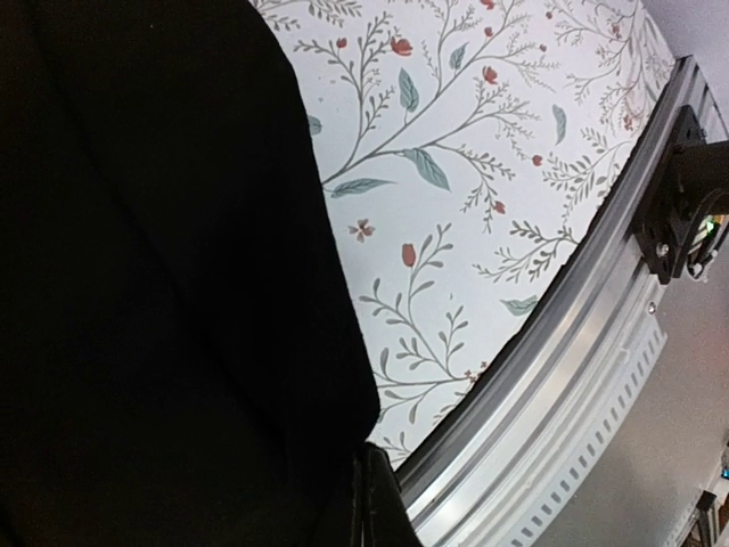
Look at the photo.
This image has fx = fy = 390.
Q: Ranking the black shirt near x=160, y=285 and the spot at x=665, y=488 by distance from the camera, which comes out farther?
A: The spot at x=665, y=488
Q: 0.4 m: is the spot at x=246, y=378 farther than that from the camera?
A: No
Q: Find the depth of the spot at x=42, y=259. (in metres)
A: 0.121 m
Q: More than 0.2 m between the camera and the spot at x=55, y=393?
A: No
Q: what depth is the spot at x=416, y=275 at
(in metres)
A: 0.183 m
Q: In this picture, how far from the camera is the spot at x=98, y=217 in metres?
A: 0.130 m
